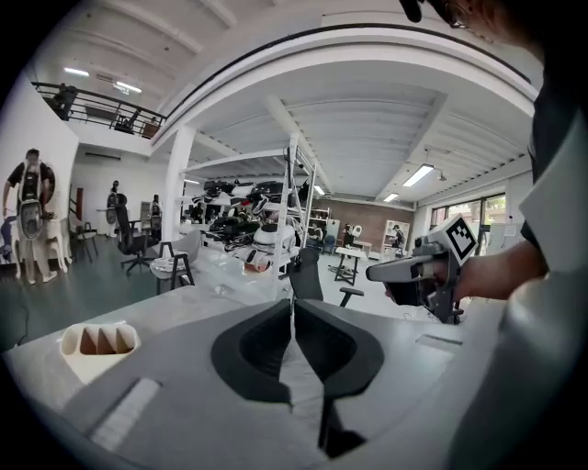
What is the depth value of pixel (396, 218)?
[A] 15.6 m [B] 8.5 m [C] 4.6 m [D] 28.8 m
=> C
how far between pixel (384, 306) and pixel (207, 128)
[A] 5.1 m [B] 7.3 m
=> A
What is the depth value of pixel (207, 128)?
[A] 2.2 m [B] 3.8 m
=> A
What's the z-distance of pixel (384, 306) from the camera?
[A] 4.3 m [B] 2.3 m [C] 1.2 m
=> B
